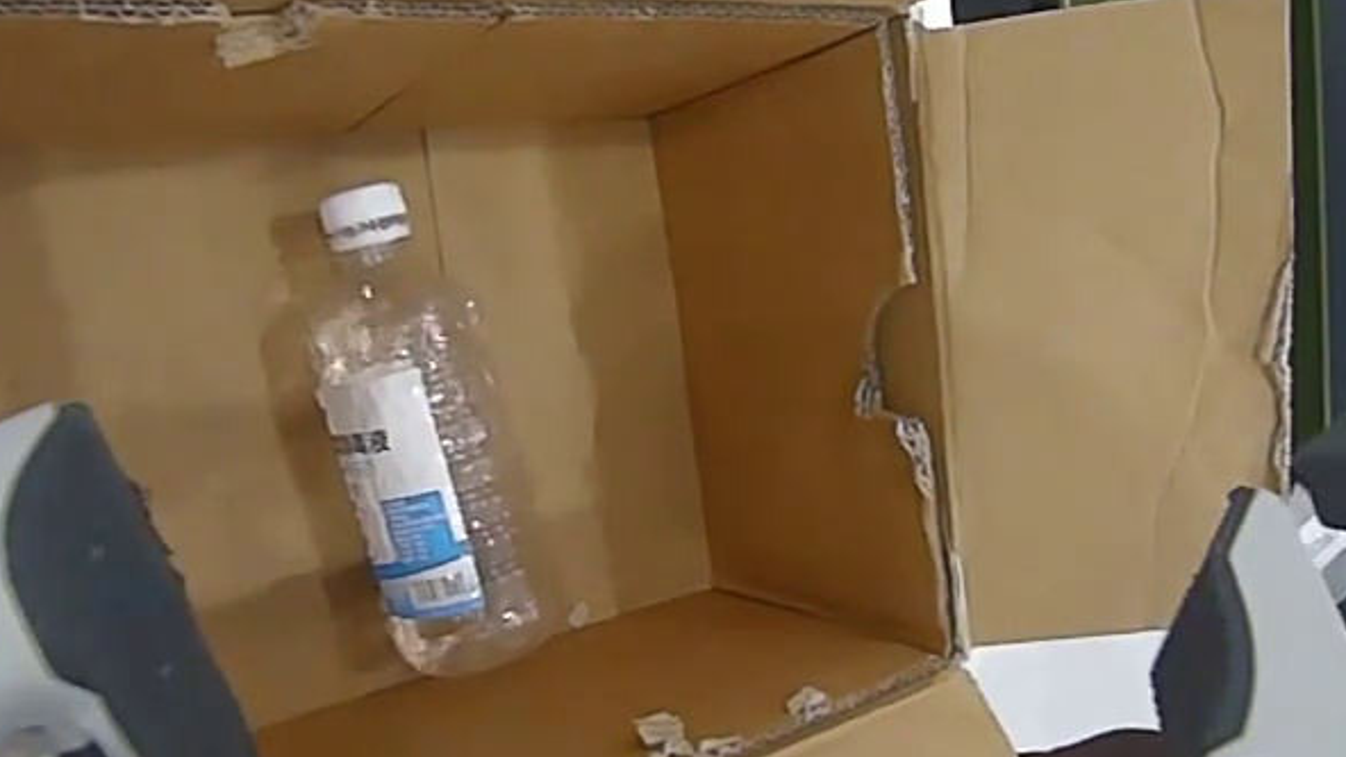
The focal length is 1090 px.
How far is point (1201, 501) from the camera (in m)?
0.387
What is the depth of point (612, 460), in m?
0.494
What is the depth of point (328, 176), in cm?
41.9
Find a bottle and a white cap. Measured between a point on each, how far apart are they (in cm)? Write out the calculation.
Bottle: pixel (403, 362), depth ~ 38.0 cm
White cap: pixel (374, 212), depth ~ 38.6 cm
Difference across the image ~ 5.5 cm
Depth difference = 38.6 - 38.0 = 0.6 cm
Straight-line distance = sqrt(difference across the image**2 + depth difference**2) = sqrt(5.5**2 + 0.6**2) = 5.5 cm
